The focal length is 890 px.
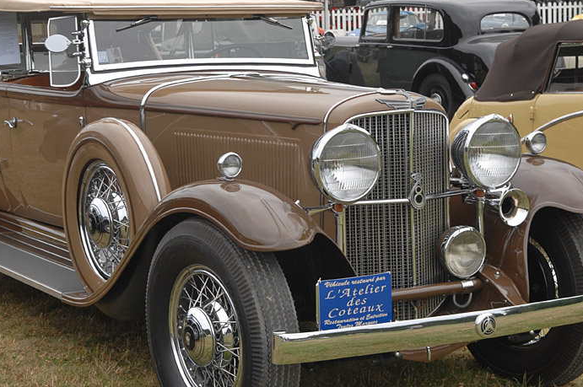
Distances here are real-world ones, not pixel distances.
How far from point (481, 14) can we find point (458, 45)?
0.55 meters

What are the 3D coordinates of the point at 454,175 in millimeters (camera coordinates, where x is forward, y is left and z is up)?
(3836, -697, 76)

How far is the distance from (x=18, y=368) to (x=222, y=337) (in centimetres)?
141

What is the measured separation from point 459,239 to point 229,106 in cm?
111

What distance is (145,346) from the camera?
14.4 ft

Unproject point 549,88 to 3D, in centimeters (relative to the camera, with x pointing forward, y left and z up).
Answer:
(610, -175, 72)

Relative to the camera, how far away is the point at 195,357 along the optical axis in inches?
132

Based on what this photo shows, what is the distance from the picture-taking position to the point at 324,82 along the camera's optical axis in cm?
429

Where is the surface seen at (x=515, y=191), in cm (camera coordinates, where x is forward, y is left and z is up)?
(364, -91, 1)

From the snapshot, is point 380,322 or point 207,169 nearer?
point 380,322

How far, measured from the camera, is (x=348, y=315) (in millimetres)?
3179

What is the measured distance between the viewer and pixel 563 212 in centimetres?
379

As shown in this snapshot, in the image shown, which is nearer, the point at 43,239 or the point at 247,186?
the point at 247,186

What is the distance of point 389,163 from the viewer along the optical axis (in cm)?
349

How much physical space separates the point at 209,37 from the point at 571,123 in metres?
2.55

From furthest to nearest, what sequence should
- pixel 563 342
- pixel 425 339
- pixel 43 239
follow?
1. pixel 43 239
2. pixel 563 342
3. pixel 425 339

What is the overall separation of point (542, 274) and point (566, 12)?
18332 millimetres

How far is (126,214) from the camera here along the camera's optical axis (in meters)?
3.91

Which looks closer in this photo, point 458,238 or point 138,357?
point 458,238

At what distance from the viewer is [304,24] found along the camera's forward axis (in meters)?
4.94

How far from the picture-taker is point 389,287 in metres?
3.26

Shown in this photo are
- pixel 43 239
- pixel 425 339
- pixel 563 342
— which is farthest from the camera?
pixel 43 239

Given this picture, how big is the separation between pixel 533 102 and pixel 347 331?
3576mm
